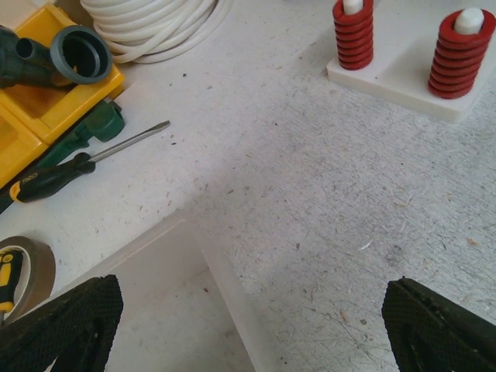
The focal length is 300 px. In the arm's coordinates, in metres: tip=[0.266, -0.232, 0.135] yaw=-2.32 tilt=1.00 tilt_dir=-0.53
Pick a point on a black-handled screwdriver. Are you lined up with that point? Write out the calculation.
Black-handled screwdriver: at (77, 167)
Spot straight below the gripper: (317, 330)
Offset right in the image ≈ -0.239 m
Offset up in the image ≈ 0.166 m
Image right, in the arm's axes = (cos(yaw), sin(yaw)) = (cos(-2.32), sin(-2.32)) = (-0.681, -0.732)
Image up, in the arm's axes = (-sin(yaw), cos(yaw)) = (0.732, -0.681)
Move = offset right × image right + offset up × image up = -0.239 × (-0.681, -0.732) + 0.166 × (0.732, -0.681) = (0.284, 0.062) m
Target = tip + move = (0.266, -0.232) + (0.284, 0.062) = (0.550, -0.170) m
Length of the move = √(0.284² + 0.062²) = 0.291 m
Lined up (within 0.02 m)? 0.291 ≥ 0.02, so no
